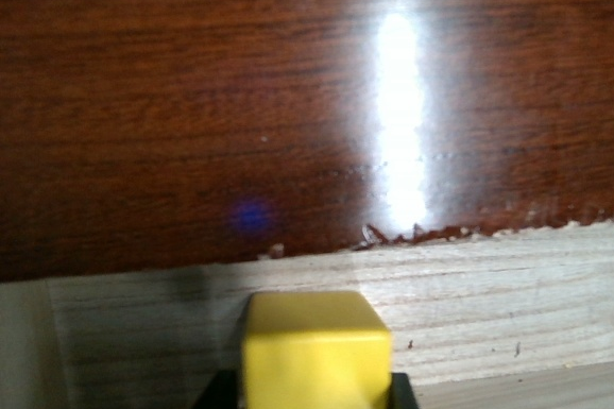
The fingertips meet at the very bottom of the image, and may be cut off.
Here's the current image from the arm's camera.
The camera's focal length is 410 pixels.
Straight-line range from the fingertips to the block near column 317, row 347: 4 cm.
